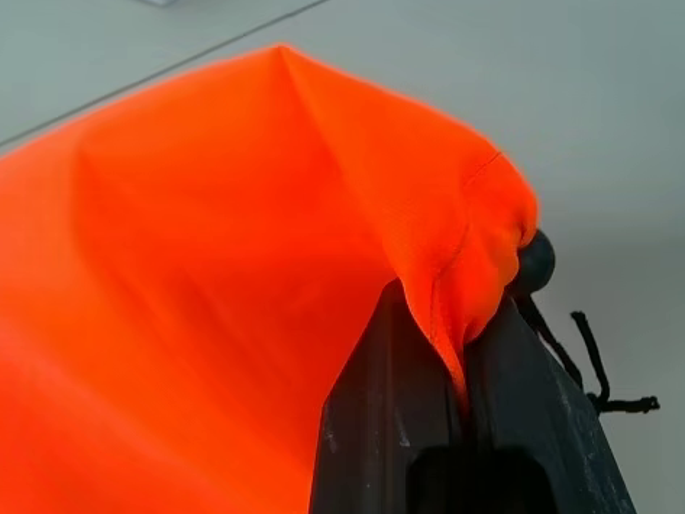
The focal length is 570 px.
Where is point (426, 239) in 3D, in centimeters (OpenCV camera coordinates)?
(1.1, -0.2, 7.2)

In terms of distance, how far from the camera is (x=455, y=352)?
0.221 ft

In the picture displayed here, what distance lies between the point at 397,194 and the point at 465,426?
3.1 cm

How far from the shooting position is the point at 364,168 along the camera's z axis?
0.080m

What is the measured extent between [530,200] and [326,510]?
50 mm

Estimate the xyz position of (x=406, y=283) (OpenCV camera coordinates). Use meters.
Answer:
(0.008, 0.003, 0.071)

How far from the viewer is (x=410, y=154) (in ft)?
0.266

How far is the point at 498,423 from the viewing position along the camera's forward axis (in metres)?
0.061

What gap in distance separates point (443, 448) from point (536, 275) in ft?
0.116

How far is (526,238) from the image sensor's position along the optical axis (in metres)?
0.080

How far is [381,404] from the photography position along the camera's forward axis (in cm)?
6.4

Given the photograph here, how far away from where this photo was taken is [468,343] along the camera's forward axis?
0.224ft

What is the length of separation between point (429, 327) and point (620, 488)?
26 mm

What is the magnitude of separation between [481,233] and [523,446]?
28 mm

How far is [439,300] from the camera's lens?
7.0 cm

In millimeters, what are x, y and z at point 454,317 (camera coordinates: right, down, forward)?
(14, 7, 69)

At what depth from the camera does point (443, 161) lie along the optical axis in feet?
0.265
